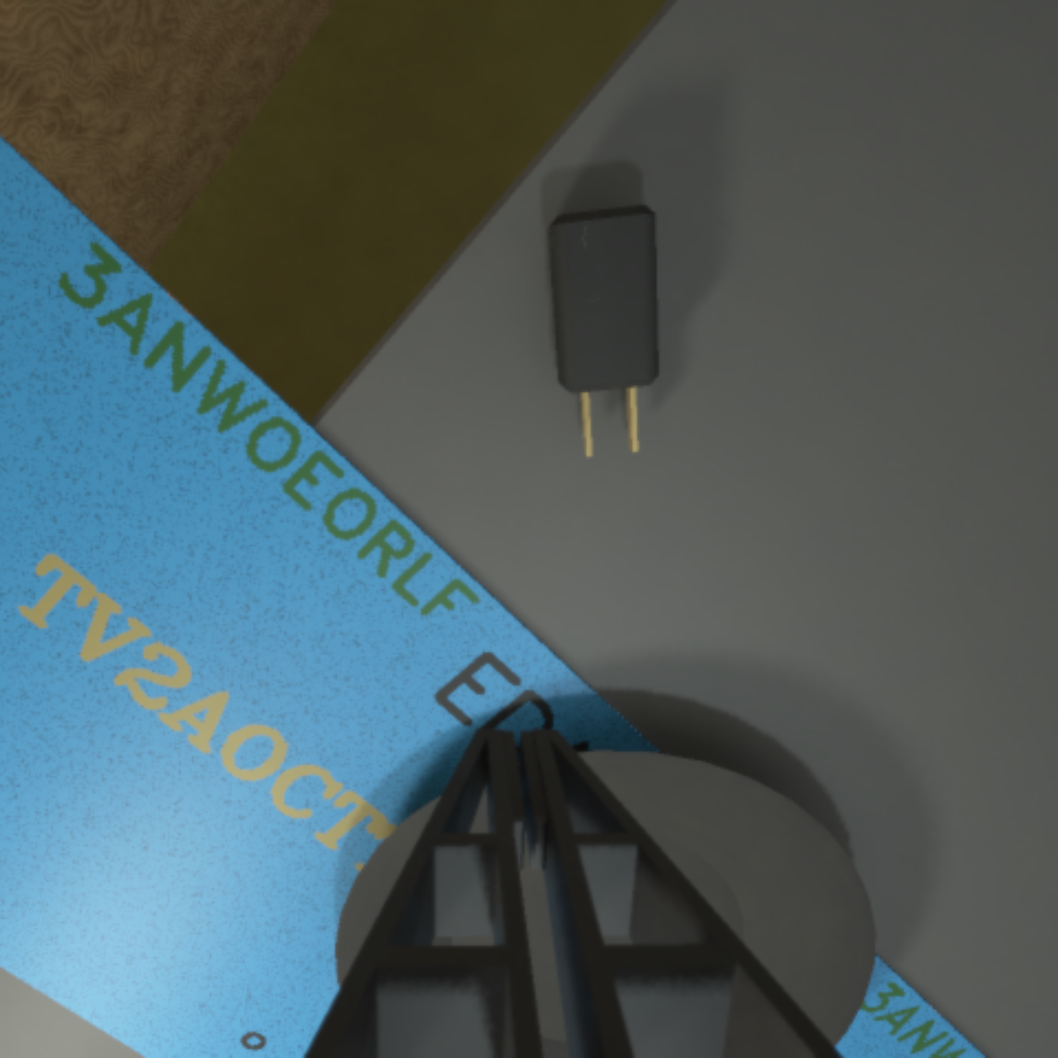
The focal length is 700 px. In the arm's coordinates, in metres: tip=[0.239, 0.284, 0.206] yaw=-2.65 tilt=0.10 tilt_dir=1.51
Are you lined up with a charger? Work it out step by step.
Charger: pixel (605, 305)
Going straight down, the gripper lands at: (507, 524)
Gap right in the picture ≈ 0.022 m
Gap up in the picture ≈ 0.066 m
Picture right, in the arm's axes = (cos(yaw), sin(yaw)) = (cos(-2.65), sin(-2.65)) = (-0.882, -0.472)
Picture up, in the arm's axes = (-sin(yaw), cos(yaw)) = (0.472, -0.882)
Move = gap right * picture right + gap up * picture up = 0.022 * (-0.882, -0.472) + 0.066 * (0.472, -0.882) = (0.012, -0.069) m
Goal = tip + move = (0.239, 0.284) + (0.012, -0.069) = (0.251, 0.215) m
Length of the move = sqrt(0.012^2 + (-0.069)^2) = 0.070 m
Lined up (within 0.02 m)? 0.070 >= 0.02, so no
